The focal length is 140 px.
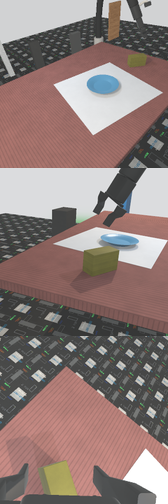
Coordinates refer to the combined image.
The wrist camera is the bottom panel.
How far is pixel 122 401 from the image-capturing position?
1.897m

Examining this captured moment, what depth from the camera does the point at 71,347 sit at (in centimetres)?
185.8

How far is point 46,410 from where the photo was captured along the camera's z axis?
35.8cm

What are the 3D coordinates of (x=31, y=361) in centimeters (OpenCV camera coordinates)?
(-59.3, -66.9, 151.1)

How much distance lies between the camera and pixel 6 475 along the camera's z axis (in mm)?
260

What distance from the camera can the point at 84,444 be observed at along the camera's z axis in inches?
14.76

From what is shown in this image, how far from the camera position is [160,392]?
2.285m

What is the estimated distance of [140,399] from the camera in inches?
81.09

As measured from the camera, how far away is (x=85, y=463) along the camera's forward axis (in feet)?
1.171

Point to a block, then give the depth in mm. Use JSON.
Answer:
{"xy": [57, 479], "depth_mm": 246}

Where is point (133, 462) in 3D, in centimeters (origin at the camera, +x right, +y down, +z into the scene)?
(13.0, 11.9, 42.6)
